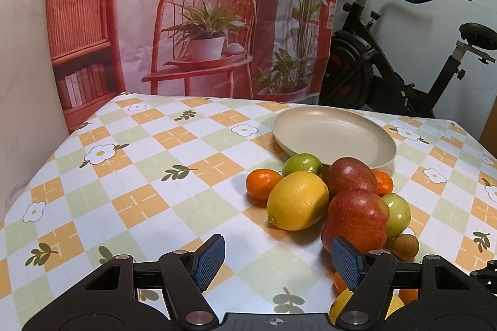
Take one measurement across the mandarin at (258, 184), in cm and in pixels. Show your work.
Actual size ≈ 3.8 cm
Opposite edges: (250, 198), (269, 169)
Apparent size = √((269 - 250)² + (198 - 169)²) = 35 px
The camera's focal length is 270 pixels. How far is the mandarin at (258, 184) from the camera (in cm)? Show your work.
Depth = focal length × actual size / apparent size = 270 × 3.8 / 35 = 29.3 cm
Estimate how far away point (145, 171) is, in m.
0.318
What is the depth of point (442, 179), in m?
0.365
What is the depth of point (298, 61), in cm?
117.2
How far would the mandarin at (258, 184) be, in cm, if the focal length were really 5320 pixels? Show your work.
Depth = focal length × actual size / apparent size = 5320 × 3.8 / 35 = 577.6 cm
